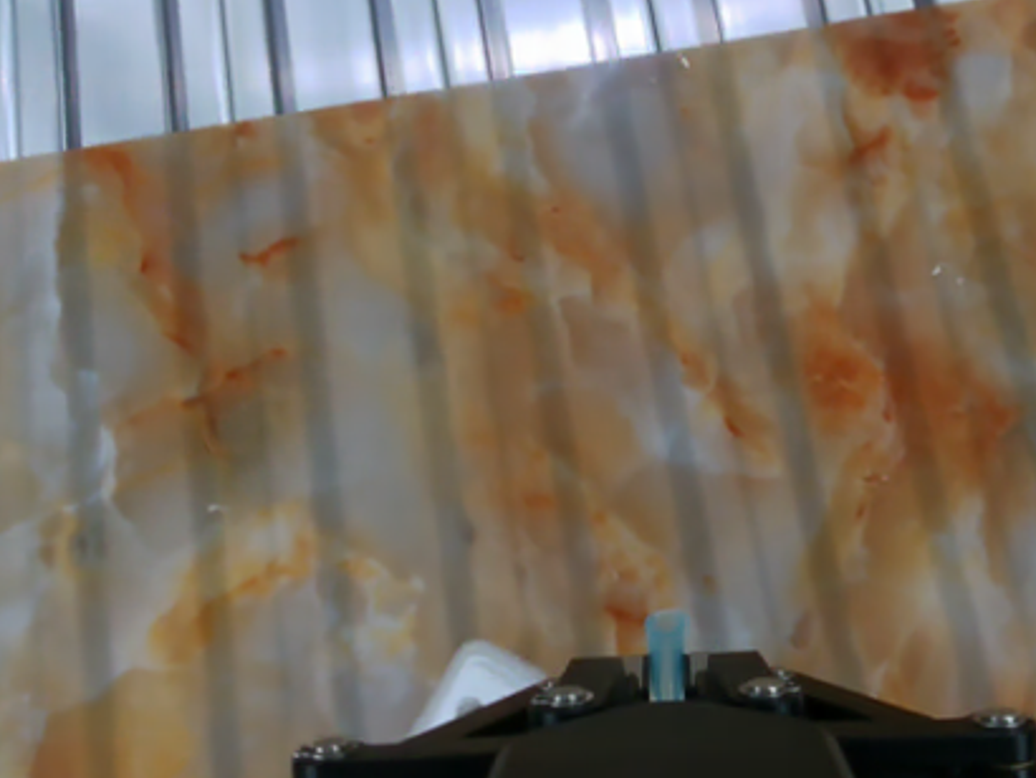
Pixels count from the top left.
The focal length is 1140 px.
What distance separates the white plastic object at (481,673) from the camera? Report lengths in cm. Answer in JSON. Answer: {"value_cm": 31.4}
